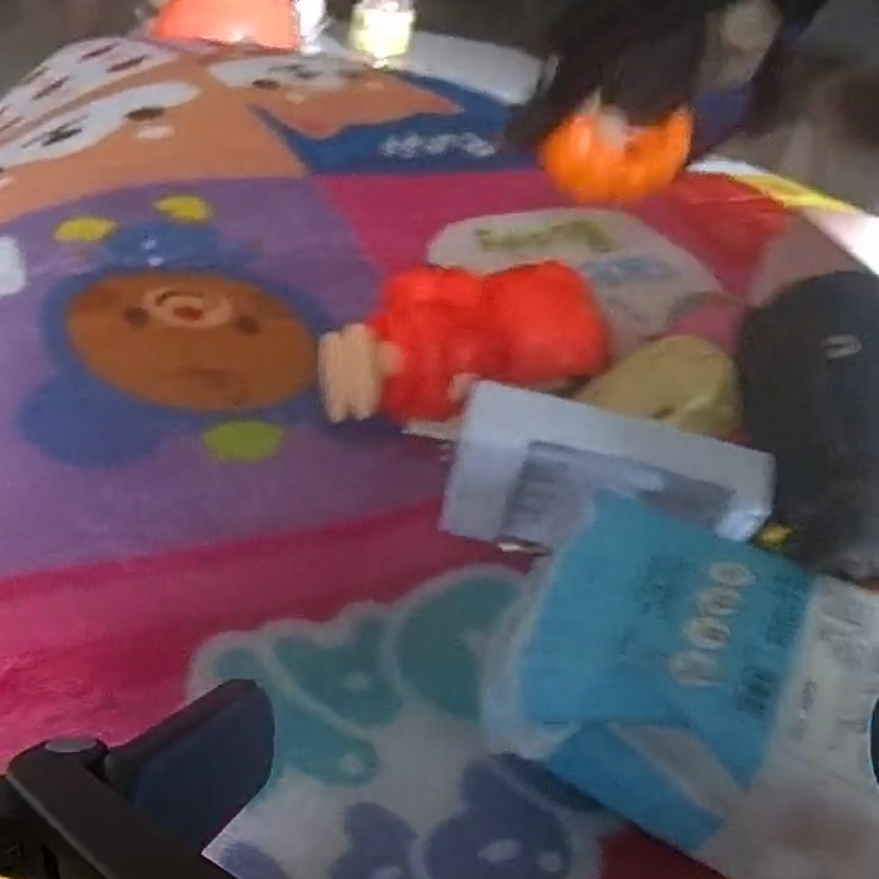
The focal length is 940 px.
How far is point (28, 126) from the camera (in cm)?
44.8
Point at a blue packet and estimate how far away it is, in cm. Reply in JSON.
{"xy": [679, 675], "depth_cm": 17.7}
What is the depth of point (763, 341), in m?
0.266
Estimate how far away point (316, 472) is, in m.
0.261
